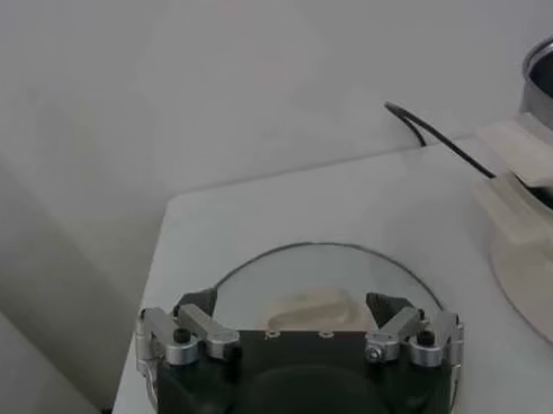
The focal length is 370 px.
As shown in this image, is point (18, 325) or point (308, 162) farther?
point (18, 325)

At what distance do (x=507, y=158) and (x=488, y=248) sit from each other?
0.205 meters

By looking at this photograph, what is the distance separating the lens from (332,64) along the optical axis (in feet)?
1.753

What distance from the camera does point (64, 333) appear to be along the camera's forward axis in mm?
822

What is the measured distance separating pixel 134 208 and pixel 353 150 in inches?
15.38

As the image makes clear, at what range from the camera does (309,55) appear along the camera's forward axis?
524mm

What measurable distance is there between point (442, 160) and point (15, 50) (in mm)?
632

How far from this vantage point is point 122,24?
481 millimetres

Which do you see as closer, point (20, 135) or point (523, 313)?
point (523, 313)

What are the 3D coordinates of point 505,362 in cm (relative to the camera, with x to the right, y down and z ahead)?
(20.4, 13.9, 32.8)

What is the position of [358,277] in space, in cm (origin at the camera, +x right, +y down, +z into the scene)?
(9.4, 8.1, 42.6)

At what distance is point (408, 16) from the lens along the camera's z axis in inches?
19.85

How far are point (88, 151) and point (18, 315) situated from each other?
1.482 feet

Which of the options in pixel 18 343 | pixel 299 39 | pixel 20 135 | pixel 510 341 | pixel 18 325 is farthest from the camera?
pixel 18 325

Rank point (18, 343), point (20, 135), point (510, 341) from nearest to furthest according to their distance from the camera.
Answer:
1. point (510, 341)
2. point (20, 135)
3. point (18, 343)

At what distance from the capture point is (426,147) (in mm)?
615

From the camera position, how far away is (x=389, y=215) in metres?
0.504

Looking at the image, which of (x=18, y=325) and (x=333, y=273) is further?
(x=18, y=325)

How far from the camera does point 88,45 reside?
1.615 feet

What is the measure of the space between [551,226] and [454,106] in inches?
14.44

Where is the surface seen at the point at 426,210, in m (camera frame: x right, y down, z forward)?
(0.202, 0.005, 0.499)

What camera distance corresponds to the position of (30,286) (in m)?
0.732

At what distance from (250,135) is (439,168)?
11.68 inches
